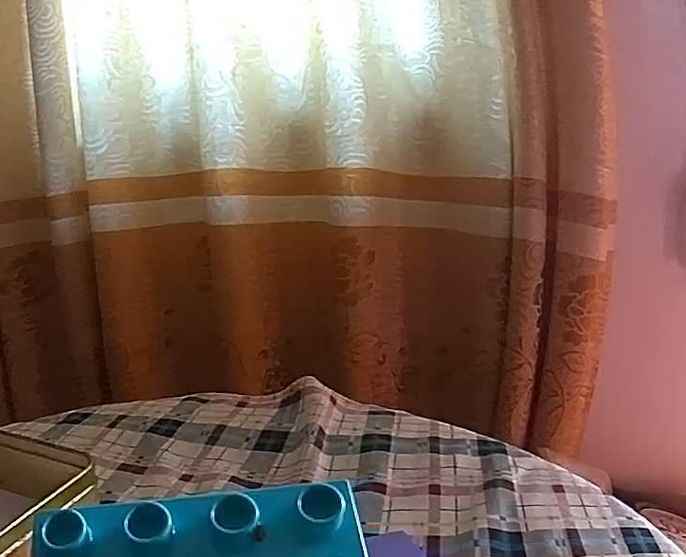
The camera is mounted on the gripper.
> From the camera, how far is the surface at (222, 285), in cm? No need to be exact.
about 67 centimetres
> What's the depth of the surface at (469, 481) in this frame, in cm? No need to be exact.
about 33 centimetres
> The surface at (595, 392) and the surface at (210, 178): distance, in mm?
about 586 millimetres
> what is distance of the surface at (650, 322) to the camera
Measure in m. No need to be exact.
about 0.75 metres
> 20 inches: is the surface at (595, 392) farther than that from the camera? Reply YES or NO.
YES
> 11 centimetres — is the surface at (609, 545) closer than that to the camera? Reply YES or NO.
NO
